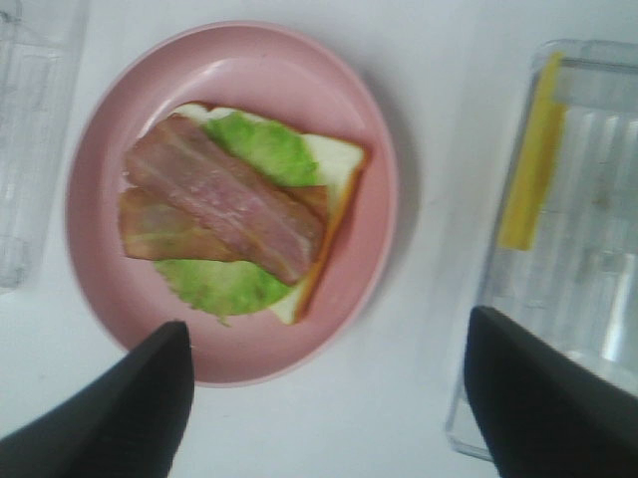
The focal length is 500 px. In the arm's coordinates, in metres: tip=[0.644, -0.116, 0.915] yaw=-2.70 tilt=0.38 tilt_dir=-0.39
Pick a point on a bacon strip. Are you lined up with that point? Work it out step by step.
Bacon strip: pixel (175, 163)
Where the gripper would land: (385, 259)
Offset right in the image ≈ -0.123 m
Offset up in the image ≈ 0.048 m
Image right, in the arm's axes = (cos(yaw), sin(yaw)) = (cos(-2.70), sin(-2.70)) = (-0.904, -0.427)
Image up, in the arm's axes = (-sin(yaw), cos(yaw)) = (0.427, -0.904)
Move = offset right × image right + offset up × image up = -0.123 × (-0.904, -0.427) + 0.048 × (0.427, -0.904) = (0.132, 0.009) m
Goal = tip + move = (0.644, -0.116) + (0.132, 0.009) = (0.776, -0.107) m
Distance to move = √(0.132² + 0.009²) = 0.132 m
Lined up (within 0.02 m)? 0.132 ≥ 0.02, so no
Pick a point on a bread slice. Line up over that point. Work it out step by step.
Bread slice: pixel (340, 158)
Where the gripper would land: (385, 259)
Offset right in the image ≈ -0.028 m
Offset up in the image ≈ 0.052 m
Image right, in the arm's axes = (cos(yaw), sin(yaw)) = (cos(-2.70), sin(-2.70)) = (-0.904, -0.427)
Image up, in the arm's axes = (-sin(yaw), cos(yaw)) = (0.427, -0.904)
Move = offset right × image right + offset up × image up = -0.028 × (-0.904, -0.427) + 0.052 × (0.427, -0.904) = (0.048, -0.035) m
Goal = tip + move = (0.644, -0.116) + (0.048, -0.035) = (0.692, -0.151) m
Distance to move = √(0.048² + (-0.035)²) = 0.059 m
Lined up before the move (within 0.02 m)? 0.059 ≥ 0.02, so no
